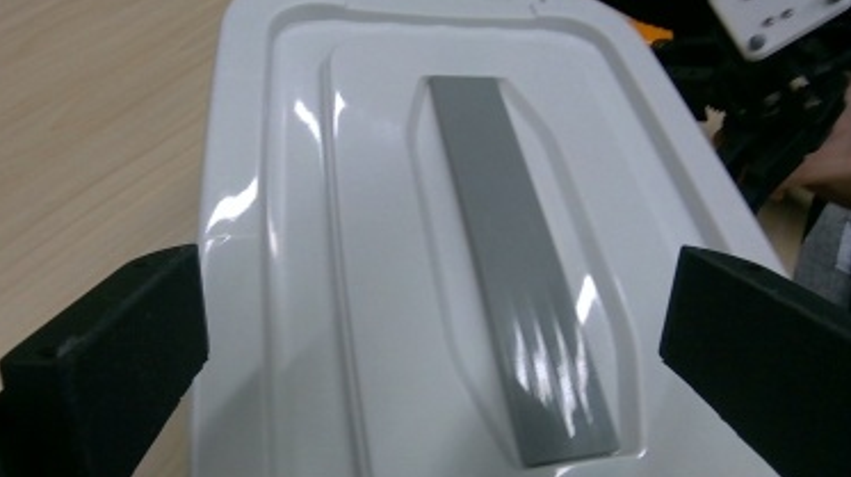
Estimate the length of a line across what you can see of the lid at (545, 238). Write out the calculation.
True span ≈ 16.6 cm
Opposite edges: (199, 238), (763, 238)
Apparent span = 763 − 199 = 564 px
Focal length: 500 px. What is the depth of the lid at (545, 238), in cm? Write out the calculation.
Distance from the camera = focal length × true span / apparent span = 500 × 16.6 / 564 = 14.7 cm
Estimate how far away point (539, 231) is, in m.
0.150
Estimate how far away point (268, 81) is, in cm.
16.6
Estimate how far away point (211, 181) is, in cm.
14.2
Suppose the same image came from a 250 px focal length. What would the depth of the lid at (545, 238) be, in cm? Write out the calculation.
Distance from the camera = focal length × true span / apparent span = 250 × 16.6 / 564 = 7.4 cm
